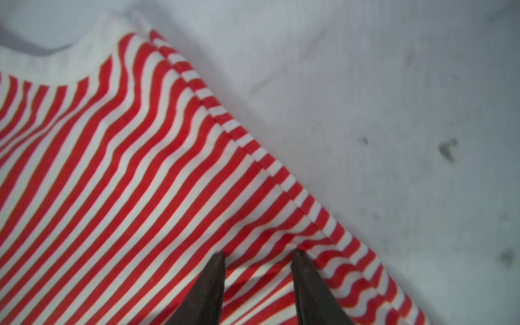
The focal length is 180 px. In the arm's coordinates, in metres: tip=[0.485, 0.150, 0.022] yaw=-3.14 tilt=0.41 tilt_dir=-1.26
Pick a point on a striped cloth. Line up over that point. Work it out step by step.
Striped cloth: at (139, 183)
Where the gripper would land: (254, 261)
Error right in the image ≈ -0.060 m
Error up in the image ≈ 0.038 m
Image right, in the arm's axes = (cos(yaw), sin(yaw)) = (cos(-3.14), sin(-3.14)) = (-1.000, -0.002)
Image up, in the arm's axes = (-sin(yaw), cos(yaw)) = (0.002, -1.000)
Move = error right × image right + error up × image up = -0.060 × (-1.000, -0.002) + 0.038 × (0.002, -1.000) = (0.060, -0.038) m
New position = tip + move = (0.485, 0.150) + (0.060, -0.038) = (0.545, 0.112) m
Length of the move = √(0.060² + (-0.038)²) = 0.071 m
Lined up before moving (within 0.02 m)? 0.071 ≥ 0.02, so no
